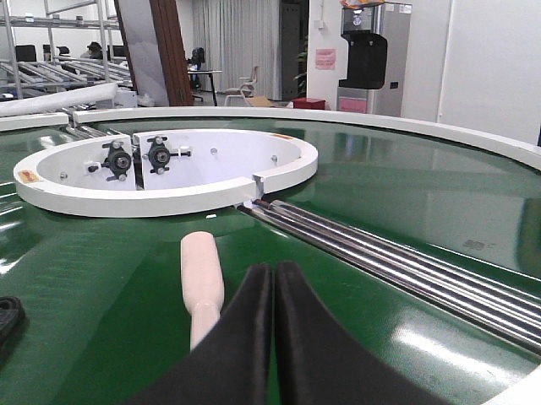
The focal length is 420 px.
Q: Is the point at (118, 161) nearer to the camera than the point at (374, 291), or the other way round?
A: The point at (374, 291)
Q: closer one? the point at (211, 191) / the point at (148, 243)
A: The point at (148, 243)
Q: The point at (150, 24) is it farther from camera than the point at (91, 261)?
A: Yes
Q: How much is the distance from the point at (91, 261) to the point at (118, 161)? Use centimetres.
A: 59.6 centimeters
Q: 7 centimeters: is the point at (242, 294) farther than that from the camera?
A: Yes
Q: Checking: how far is the point at (374, 291) from the point at (148, 243)? Use centimetres.
A: 31.1 centimeters
